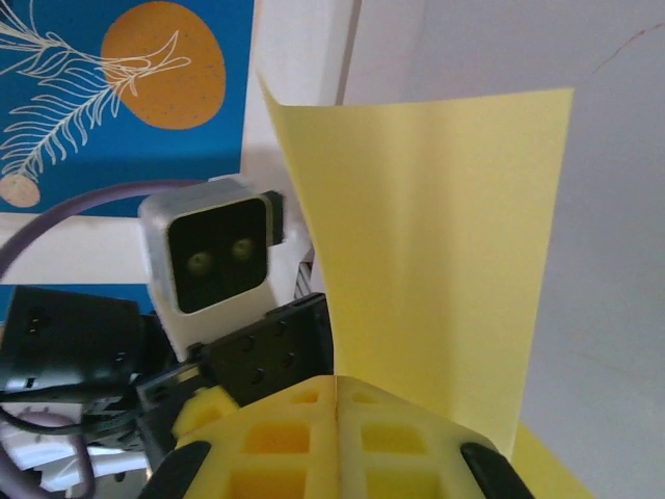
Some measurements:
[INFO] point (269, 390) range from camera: 17 cm
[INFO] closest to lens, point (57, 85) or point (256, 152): Point (57, 85)
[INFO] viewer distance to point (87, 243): 61 cm
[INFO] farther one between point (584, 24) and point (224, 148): Point (224, 148)
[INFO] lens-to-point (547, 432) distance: 24 cm
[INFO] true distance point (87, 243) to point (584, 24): 65 cm
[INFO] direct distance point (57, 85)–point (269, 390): 55 cm
